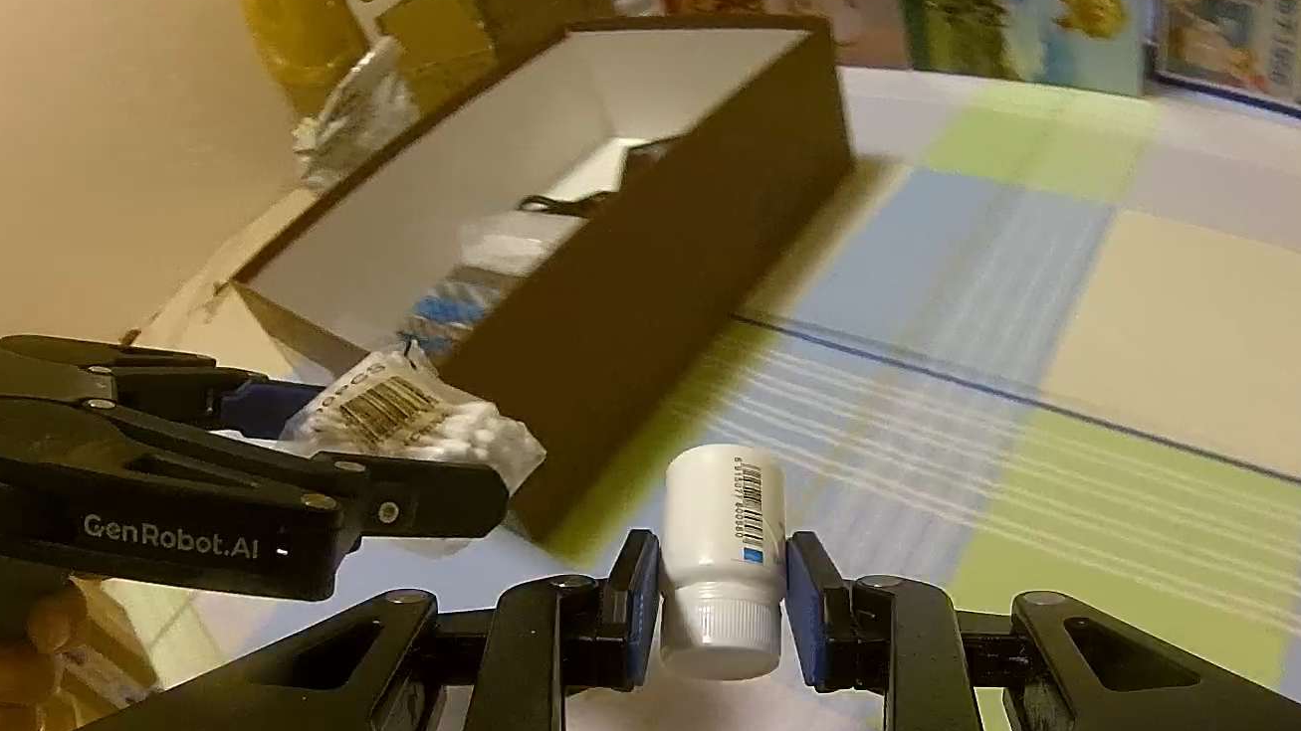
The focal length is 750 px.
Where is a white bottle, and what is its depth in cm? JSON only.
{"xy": [725, 492], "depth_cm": 13.5}
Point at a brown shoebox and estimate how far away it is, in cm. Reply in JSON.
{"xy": [586, 344], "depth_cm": 33.1}
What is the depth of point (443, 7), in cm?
110.4
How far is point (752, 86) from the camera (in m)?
0.379
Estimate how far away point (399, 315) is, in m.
0.498
